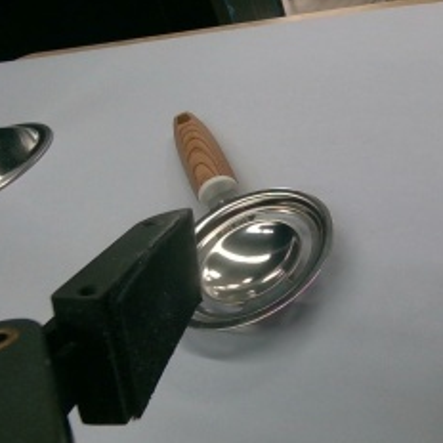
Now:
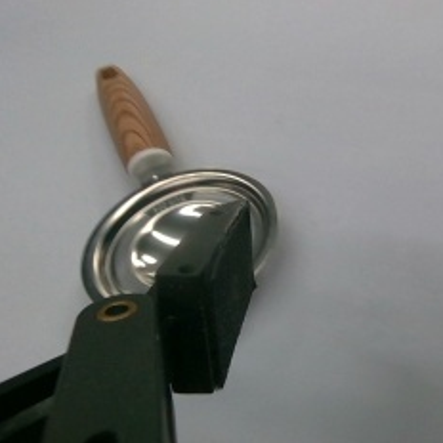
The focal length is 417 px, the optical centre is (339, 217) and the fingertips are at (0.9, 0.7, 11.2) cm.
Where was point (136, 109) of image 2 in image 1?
[205, 145]
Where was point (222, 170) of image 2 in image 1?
[282, 190]
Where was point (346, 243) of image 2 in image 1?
[402, 251]
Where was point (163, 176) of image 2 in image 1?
[228, 200]
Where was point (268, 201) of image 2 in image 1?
[324, 214]
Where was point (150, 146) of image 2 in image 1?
[216, 174]
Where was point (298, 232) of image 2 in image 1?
[355, 240]
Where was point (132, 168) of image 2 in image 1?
[201, 196]
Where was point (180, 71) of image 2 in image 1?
[245, 110]
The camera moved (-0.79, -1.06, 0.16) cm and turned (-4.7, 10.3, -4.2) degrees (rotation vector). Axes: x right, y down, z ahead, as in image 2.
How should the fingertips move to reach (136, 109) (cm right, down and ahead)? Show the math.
In image 1: (205, 145)
Lens distortion: small
With the camera's turn undone = (205, 145) rotated by (4.7, -10.3, 4.2) degrees = (120, 88)
Parallax in y = 88 − 109 = -21 px
Pixels from centre = 88 − 217 = -129 px
Depth = (focal length × move down − pixels from centre × move ahead) ÷ parallax = (417 × (-1.06) − (-129) × 0.16) ÷ (-21) = (-442.02 − (-20.64)) ÷ (-21) = -421.38 ÷ (-21) = 20.1 cm
Right of the camera = (x − centre x) × depth ÷ focal length = (136 − 339) × 20.1 ÷ 417 = -9.8 cm
Down from the camera = (y − centre y) × depth ÷ focal length = (109 − 217) × 20.1 ÷ 417 = -5.2 cm
From the fingertips = (right, down, depth) − fingertips = (-9.8, -5.2, 20.1) − (0.9, 0.7, 11.2) = (-10.7, -5.9, 8.9) cm
Is that point where the fingertips would close? no
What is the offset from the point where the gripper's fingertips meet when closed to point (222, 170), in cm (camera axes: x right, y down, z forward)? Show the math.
In image 1: (282, 190)
Lens distortion: small
With the camera's turn undone = (282, 190) rotated by (4.7, -10.3, 4.2) degrees = (206, 146)
Parallax in y = 146 − 170 = -24 px
Pixels from centre = 146 − 217 = -71 px
Depth = (focal length × move down − pixels from centre × move ahead) ÷ parallax = (417 × (-1.06) − (-71) × 0.16) ÷ (-24) = (-442.02 − (-11.36)) ÷ (-24) = -430.66 ÷ (-24) = 17.9 cm
Right of the camera = (x − centre x) × depth ÷ focal length = (222 − 339) × 17.9 ÷ 417 = -5.0 cm
Down from the camera = (y − centre y) × depth ÷ focal length = (170 − 217) × 17.9 ÷ 417 = -2.0 cm
From the fingertips = (right, down, depth) − fingertips = (-5.0, -2.0, 17.9) − (0.9, 0.7, 11.2) = (-5.9, -2.7, 6.7) cm
Is that point where the fingertips would close? no
